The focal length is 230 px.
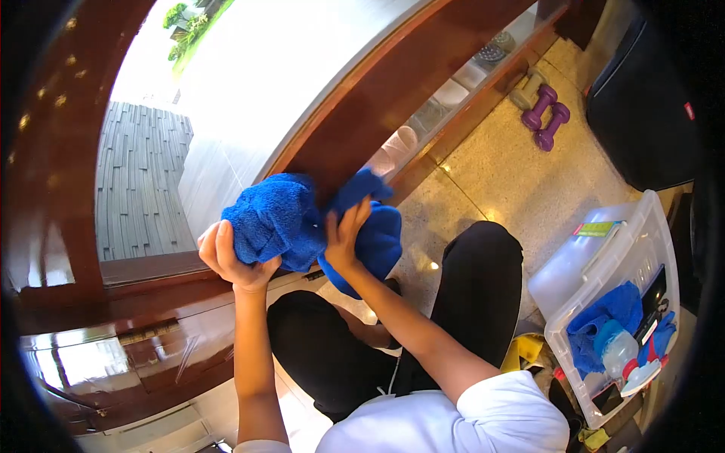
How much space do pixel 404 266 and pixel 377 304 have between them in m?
0.341

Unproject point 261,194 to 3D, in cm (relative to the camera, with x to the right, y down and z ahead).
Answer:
(-8.7, -2.6, 20.0)

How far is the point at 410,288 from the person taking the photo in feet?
2.236

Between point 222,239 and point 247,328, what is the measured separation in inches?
6.65

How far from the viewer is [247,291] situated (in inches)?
10.91

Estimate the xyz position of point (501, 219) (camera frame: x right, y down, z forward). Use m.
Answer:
(0.408, -0.008, 0.557)

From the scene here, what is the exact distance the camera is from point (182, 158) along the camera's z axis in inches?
74.04

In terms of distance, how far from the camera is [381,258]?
45.2cm

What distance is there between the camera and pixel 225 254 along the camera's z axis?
0.183 metres

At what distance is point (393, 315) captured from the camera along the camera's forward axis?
350mm

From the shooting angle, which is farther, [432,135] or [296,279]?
[296,279]

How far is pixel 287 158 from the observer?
0.726 ft

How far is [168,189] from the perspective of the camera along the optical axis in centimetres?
153.1

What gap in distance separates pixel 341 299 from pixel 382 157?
0.526 metres

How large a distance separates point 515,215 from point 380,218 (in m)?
0.401

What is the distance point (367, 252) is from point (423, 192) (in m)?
0.306

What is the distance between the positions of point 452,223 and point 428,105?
39.9 cm

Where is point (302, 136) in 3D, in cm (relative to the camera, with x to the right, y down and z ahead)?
(-5.3, -8.5, 21.3)

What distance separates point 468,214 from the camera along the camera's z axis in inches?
23.74
